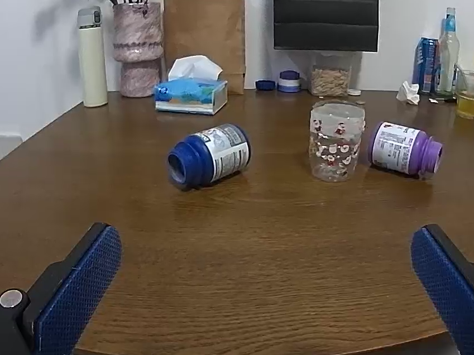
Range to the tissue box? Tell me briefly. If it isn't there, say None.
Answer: Maybe 68.4 centimetres.
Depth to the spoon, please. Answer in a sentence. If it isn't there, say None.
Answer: None
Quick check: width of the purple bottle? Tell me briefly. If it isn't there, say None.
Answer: Approximately 6.5 centimetres.
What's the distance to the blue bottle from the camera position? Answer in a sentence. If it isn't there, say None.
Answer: I'd say 39.4 centimetres.
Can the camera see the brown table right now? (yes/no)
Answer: yes
